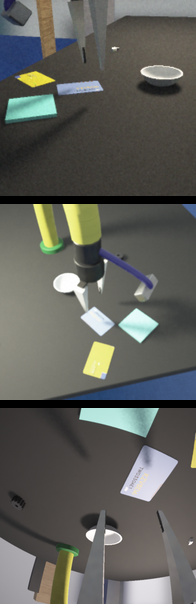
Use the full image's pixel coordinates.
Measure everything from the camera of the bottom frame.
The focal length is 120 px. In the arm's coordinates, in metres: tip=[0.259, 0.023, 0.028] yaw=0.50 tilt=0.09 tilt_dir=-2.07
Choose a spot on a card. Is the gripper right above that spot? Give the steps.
Card: at (148, 474)
Spot straight below the gripper: (131, 487)
Offset right in the image ≈ 0.022 m
Offset up in the image ≈ 0.027 m
Image right, in the arm's axes = (cos(yaw), sin(yaw)) = (cos(0.50), sin(0.50)) = (0.878, 0.479)
Image up, in the arm's axes = (-sin(yaw), cos(yaw)) = (-0.479, 0.878)
Move = offset right × image right + offset up × image up = 0.022 × (0.878, 0.479) + 0.027 × (-0.479, 0.878) = (0.006, 0.034) m
Target = tip + move = (0.259, 0.023) + (0.006, 0.034) = (0.265, 0.057) m
Length of the move = √(0.006² + 0.034²) = 0.035 m
Lined up (within 0.02 m)? 0.035 ≥ 0.02, so no
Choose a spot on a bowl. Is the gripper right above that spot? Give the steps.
Bowl: at (108, 535)
Spot straight below the gripper: (131, 487)
Offset right in the image ≈ -0.032 m
Offset up in the image ≈ -0.154 m
Image right, in the arm's axes = (cos(yaw), sin(yaw)) = (cos(0.50), sin(0.50)) = (0.878, 0.479)
Image up, in the arm's axes = (-sin(yaw), cos(yaw)) = (-0.479, 0.878)
Move = offset right × image right + offset up × image up = -0.032 × (0.878, 0.479) + (-0.154) × (-0.479, 0.878) = (0.046, -0.151) m
Target = tip + move = (0.259, 0.023) + (0.046, -0.151) = (0.305, -0.128) m
Length of the move = √(0.046² + (-0.151)²) = 0.158 m
Lined up (within 0.02 m)? 0.158 ≥ 0.02, so no
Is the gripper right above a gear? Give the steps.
Gear: at (18, 502)
Spot straight below the gripper: (131, 487)
Offset right in the image ≈ -0.232 m
Offset up in the image ≈ -0.044 m
Image right, in the arm's axes = (cos(yaw), sin(yaw)) = (cos(0.50), sin(0.50)) = (0.878, 0.479)
Image up, in the arm's axes = (-sin(yaw), cos(yaw)) = (-0.479, 0.878)
Move = offset right × image right + offset up × image up = -0.232 × (0.878, 0.479) + (-0.044) × (-0.479, 0.878) = (-0.183, -0.150) m
Target = tip + move = (0.259, 0.023) + (-0.183, -0.150) = (0.076, -0.127) m
Length of the move = √((-0.183)² + (-0.150)²) = 0.237 m
Lined up (within 0.02 m)? 0.237 ≥ 0.02, so no
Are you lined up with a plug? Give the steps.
Plug: at (190, 541)
Spot straight below the gripper: (131, 487)
Offset right in the image ≈ 0.215 m
Offset up in the image ≈ -0.176 m
Image right, in the arm's axes = (cos(yaw), sin(yaw)) = (cos(0.50), sin(0.50)) = (0.878, 0.479)
Image up, in the arm's axes = (-sin(yaw), cos(yaw)) = (-0.479, 0.878)
Move = offset right × image right + offset up × image up = 0.215 × (0.878, 0.479) + (-0.176) × (-0.479, 0.878) = (0.273, -0.052) m
Target = tip + move = (0.259, 0.023) + (0.273, -0.052) = (0.532, -0.029) m
Length of the move = √(0.273² + (-0.052)²) = 0.278 m
Lined up (within 0.02 m)? 0.278 ≥ 0.02, so no
